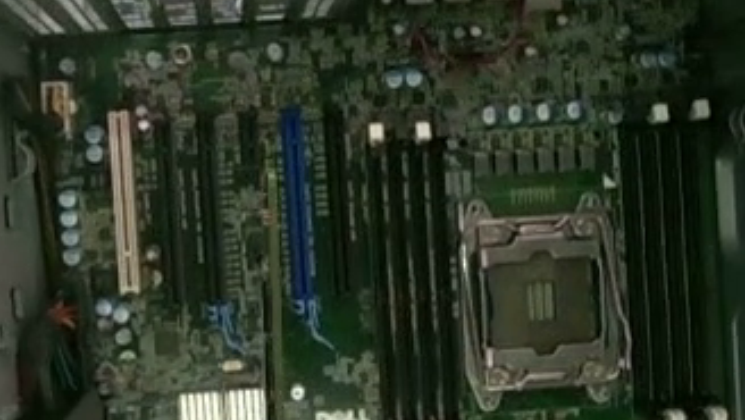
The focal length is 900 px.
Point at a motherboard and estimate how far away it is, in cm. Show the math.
Pixel: (389, 234)
Endpoints: (81, 303), (706, 259)
Size in the image = sqrt((706 - 81)**2 + (303 - 259)**2) = 627 px
True size ~ 30.7 cm
Depth = focal length * true size / size in the image = 900 * 30.7 / 627 = 44.1 cm
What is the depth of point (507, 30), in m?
0.44
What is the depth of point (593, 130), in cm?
43.9
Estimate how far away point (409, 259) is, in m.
0.44
